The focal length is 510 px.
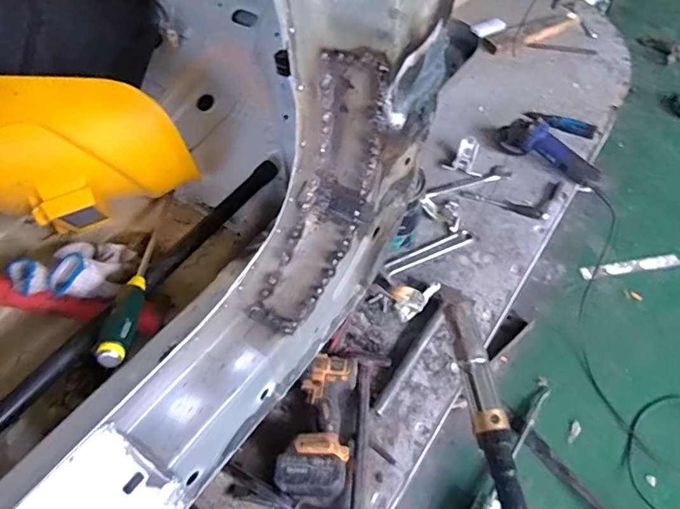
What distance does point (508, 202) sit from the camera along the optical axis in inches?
51.13

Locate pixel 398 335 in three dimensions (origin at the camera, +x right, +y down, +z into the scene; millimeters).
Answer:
(124, 171, 1070)

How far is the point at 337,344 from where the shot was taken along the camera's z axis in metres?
1.040

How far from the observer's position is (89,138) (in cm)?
67.1

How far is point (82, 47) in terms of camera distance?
89.8cm

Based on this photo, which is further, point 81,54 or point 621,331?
point 621,331

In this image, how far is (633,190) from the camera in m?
2.100

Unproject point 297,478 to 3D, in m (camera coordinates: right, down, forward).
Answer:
(-0.069, 0.363, 0.822)

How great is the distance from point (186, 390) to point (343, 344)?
1.810ft

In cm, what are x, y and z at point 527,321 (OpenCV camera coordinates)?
(62.7, 22.4, 169.5)

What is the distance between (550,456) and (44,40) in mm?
1533

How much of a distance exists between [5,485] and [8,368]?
250 mm

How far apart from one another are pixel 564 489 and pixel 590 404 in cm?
28.2

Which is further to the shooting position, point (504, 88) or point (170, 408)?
point (504, 88)

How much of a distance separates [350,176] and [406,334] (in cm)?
58.7

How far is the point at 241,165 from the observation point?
32.17 inches

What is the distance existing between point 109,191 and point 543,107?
132.5 centimetres

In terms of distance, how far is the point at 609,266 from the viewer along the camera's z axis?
183.9cm

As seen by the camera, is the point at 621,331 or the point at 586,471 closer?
the point at 586,471

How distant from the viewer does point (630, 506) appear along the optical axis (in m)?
1.311

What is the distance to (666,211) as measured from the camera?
6.668ft

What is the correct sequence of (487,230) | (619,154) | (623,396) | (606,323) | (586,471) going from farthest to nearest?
(619,154) > (606,323) > (623,396) > (586,471) > (487,230)

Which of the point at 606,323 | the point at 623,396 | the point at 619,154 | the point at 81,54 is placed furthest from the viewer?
the point at 619,154
